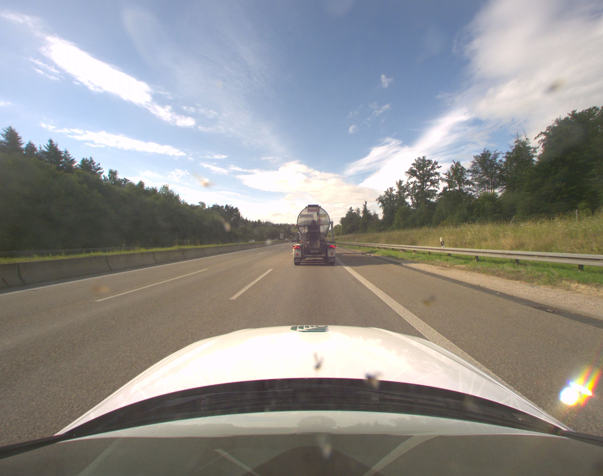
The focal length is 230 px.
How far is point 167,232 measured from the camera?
2148 inches

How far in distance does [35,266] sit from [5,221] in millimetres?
26709

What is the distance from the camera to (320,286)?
23.3 feet

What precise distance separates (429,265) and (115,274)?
15.5 meters

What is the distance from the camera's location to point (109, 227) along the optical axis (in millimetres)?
38910

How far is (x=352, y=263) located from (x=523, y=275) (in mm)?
7730

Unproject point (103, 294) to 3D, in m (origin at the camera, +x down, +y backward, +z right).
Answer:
(1.63, -6.90, -5.81)

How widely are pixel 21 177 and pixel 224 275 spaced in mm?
34666

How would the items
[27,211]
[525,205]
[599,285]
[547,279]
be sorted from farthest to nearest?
[525,205]
[27,211]
[547,279]
[599,285]

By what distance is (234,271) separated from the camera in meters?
11.0

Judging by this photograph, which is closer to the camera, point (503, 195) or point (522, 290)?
point (522, 290)

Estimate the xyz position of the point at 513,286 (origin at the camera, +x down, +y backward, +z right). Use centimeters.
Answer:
(140, -668, 626)

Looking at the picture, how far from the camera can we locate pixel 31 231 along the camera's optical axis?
2708cm

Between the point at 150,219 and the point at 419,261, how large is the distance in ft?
164

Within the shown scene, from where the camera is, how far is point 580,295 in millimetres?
5542

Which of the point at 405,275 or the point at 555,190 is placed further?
the point at 555,190

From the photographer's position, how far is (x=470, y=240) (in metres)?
14.8

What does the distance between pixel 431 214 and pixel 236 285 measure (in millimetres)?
77311

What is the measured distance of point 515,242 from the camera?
37.8 ft

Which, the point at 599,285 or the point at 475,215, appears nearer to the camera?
the point at 599,285

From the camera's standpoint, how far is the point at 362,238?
44334 millimetres

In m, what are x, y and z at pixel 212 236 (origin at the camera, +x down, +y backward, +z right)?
(-0.55, -75.38, -28.96)

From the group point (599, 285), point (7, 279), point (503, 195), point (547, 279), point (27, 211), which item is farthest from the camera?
point (503, 195)
